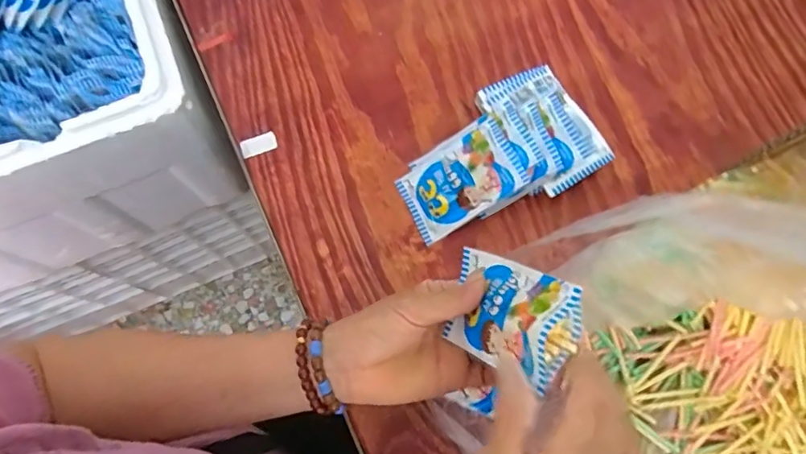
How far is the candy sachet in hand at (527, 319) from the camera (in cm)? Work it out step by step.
Opposite edges: (460, 280), (583, 327)
Real size: about 8.1 cm
Size in the image = sqrt((583 - 460)^2 + (327 - 280)^2) = 132 px
Focal length: about 530 px
Distance from the camera = focal length * real size / size in the image = 530 * 8.1 / 132 = 32.5 cm
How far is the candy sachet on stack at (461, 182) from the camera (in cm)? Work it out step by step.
Opposite edges: (409, 211), (509, 146)
Real size: about 10.1 cm
Size in the image = sqrt((509 - 409)^2 + (211 - 146)^2) = 119 px
Distance from the camera = focal length * real size / size in the image = 530 * 10.1 / 119 = 45.0 cm
